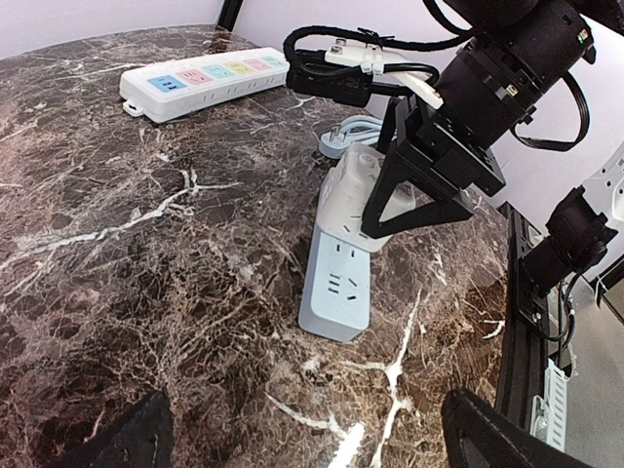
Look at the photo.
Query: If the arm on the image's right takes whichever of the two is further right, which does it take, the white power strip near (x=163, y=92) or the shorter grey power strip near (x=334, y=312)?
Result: the shorter grey power strip
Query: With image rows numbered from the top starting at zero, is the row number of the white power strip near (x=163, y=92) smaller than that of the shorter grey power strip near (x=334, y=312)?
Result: yes
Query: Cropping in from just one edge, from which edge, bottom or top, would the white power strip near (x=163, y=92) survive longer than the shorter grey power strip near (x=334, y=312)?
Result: bottom
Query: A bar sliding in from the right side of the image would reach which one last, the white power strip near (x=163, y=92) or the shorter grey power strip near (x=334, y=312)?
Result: the white power strip
